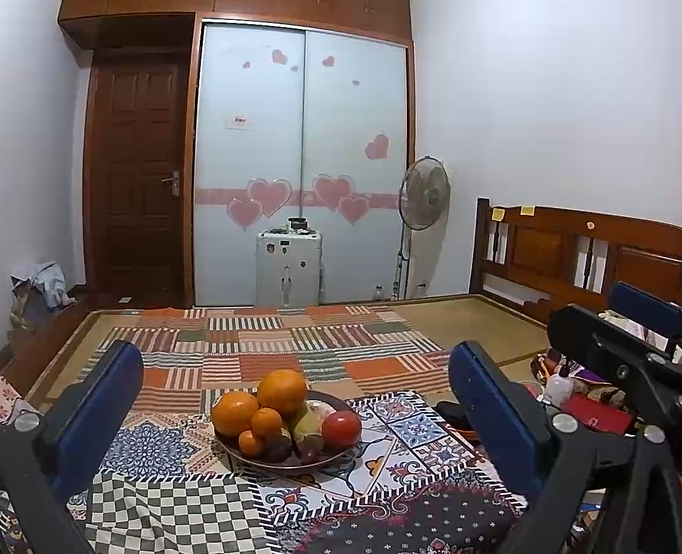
From pixel <524, 277>, how far is the table at <188, 530>? -> Approx. 1.68 m.
Estimate depth: the table at <188, 530>. -> Approx. 0.29 m.
Which is at less depth: pixel <407, 529> or pixel <382, 104>? -> Pixel <407, 529>.
From where this photo was taken, how far away is pixel <11, 162>? -> Approx. 1.32 m.
depth of pixel <579, 110> -> Approx. 1.21 m.
i need the depth for pixel <524, 277> -> Approx. 1.61 m.
I'd like the distance from the camera to pixel <128, 184>. -> Approx. 2.46 m.
